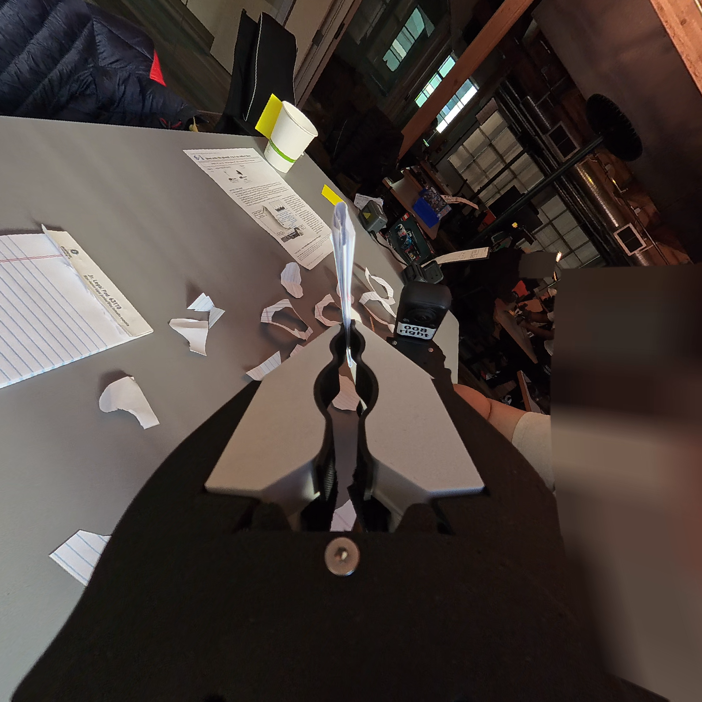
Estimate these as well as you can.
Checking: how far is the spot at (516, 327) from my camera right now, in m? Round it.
about 3.57 metres
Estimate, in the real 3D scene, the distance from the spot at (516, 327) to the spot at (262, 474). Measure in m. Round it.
about 4.06 metres
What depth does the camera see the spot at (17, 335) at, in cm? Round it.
about 23 centimetres
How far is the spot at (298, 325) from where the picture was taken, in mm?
about 456 millimetres
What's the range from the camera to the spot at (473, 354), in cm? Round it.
about 411 centimetres
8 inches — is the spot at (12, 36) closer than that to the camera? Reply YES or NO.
NO
